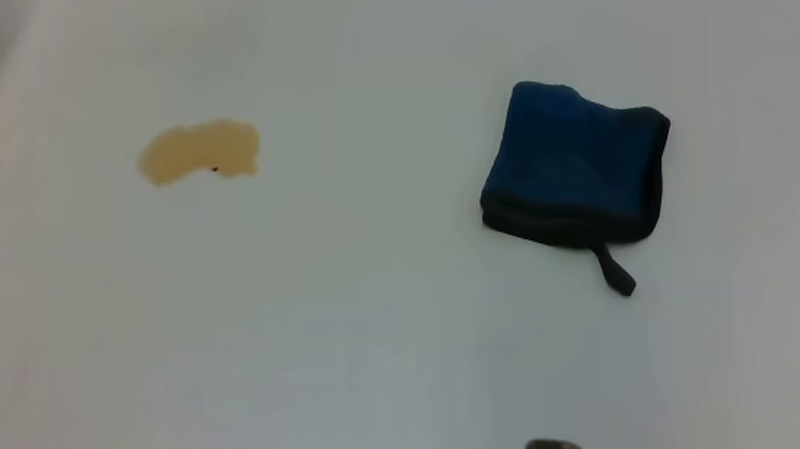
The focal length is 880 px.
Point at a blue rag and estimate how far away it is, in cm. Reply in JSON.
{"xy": [574, 178], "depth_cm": 54.3}
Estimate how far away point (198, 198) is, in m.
0.578
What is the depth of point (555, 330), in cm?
51.0
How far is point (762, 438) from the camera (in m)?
0.469
